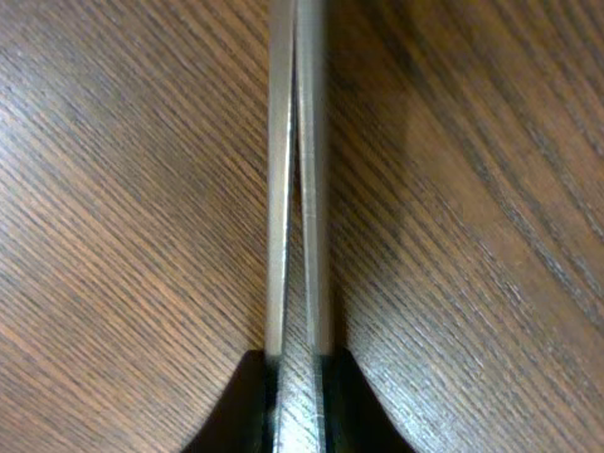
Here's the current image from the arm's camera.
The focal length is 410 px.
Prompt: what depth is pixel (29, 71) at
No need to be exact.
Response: around 8 centimetres

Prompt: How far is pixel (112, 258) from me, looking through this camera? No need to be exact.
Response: around 9 centimetres

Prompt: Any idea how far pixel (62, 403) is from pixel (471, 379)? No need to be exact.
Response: around 11 centimetres

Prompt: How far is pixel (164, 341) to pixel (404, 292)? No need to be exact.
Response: around 6 centimetres

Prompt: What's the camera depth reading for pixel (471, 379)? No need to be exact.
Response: around 10 centimetres

